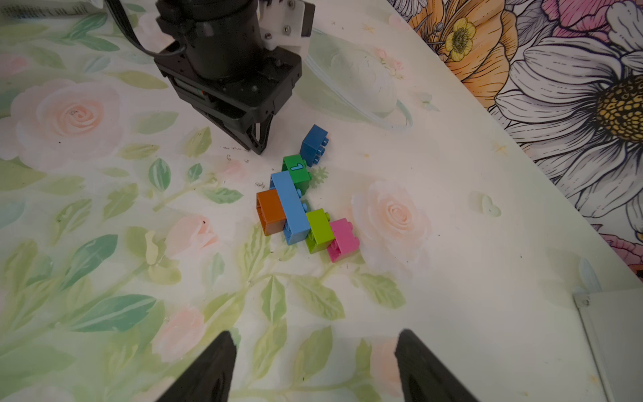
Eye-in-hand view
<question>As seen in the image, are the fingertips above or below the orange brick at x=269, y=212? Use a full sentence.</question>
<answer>The fingertips appear below the orange brick at x=269, y=212 in the image.</answer>
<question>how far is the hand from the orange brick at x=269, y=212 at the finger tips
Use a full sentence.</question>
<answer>From the fingertips, the distance to the orange brick at x=269, y=212 comes to 13.1 cm.</answer>
